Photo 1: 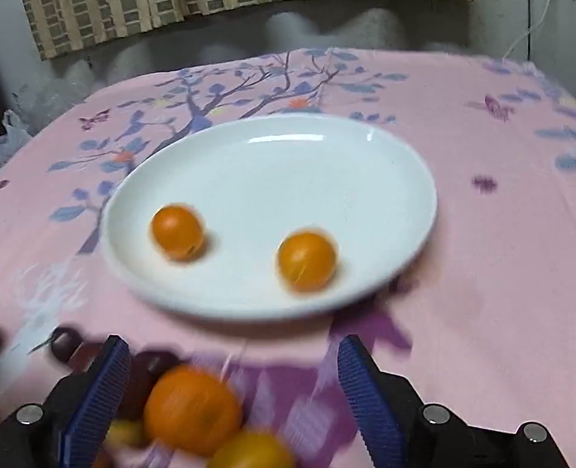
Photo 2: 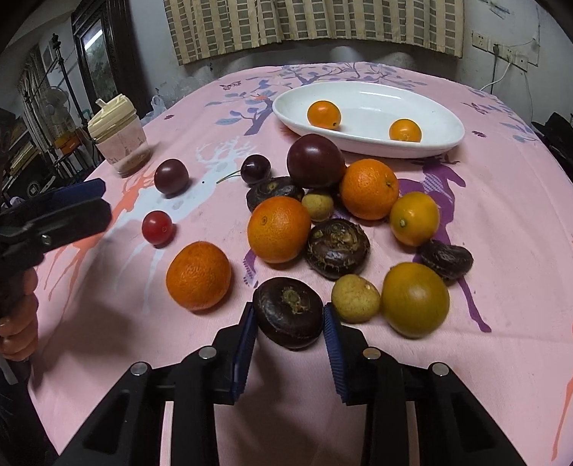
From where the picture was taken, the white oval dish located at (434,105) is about 270 mm away.
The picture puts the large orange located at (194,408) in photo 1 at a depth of 145 mm.
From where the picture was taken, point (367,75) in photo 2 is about 453 mm away.
